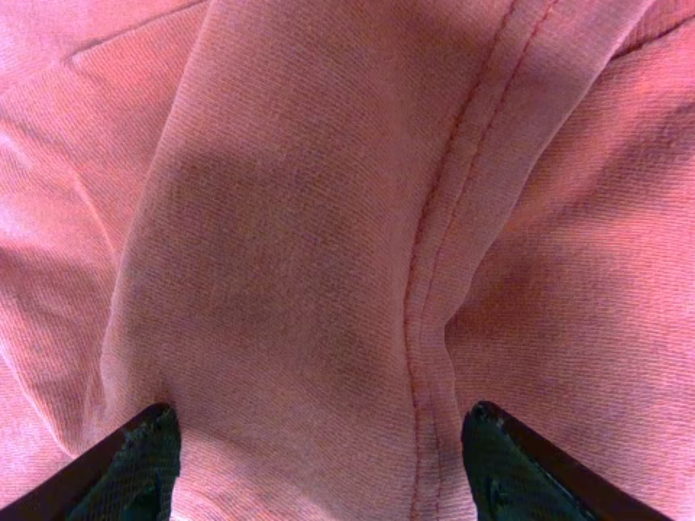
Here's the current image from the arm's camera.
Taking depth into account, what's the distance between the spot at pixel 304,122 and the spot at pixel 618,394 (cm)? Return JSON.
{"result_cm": 8.5}
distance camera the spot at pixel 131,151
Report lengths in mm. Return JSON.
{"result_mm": 113}
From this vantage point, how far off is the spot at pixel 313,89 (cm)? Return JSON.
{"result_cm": 8.7}
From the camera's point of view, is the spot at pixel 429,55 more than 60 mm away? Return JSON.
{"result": true}
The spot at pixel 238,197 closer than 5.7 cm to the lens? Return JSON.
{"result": false}
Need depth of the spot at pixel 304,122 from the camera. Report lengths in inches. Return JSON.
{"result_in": 3.5}
